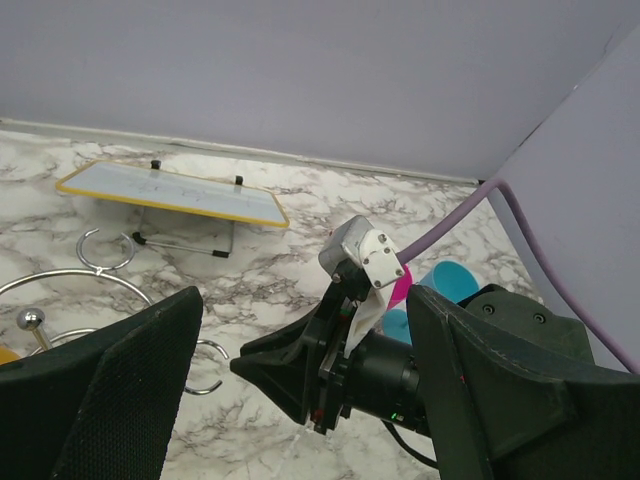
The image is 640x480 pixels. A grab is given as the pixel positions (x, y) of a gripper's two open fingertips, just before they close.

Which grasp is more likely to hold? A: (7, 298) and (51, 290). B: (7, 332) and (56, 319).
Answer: B

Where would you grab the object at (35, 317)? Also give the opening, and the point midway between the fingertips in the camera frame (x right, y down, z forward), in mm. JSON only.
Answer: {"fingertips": [[9, 332], [55, 322]], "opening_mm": 47, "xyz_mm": [-368, 104, 490]}

